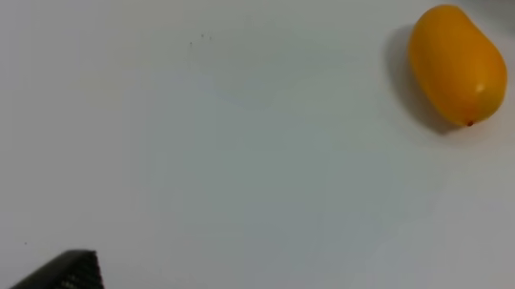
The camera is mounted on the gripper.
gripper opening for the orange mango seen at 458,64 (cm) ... 6.3
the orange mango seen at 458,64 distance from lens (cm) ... 43.6
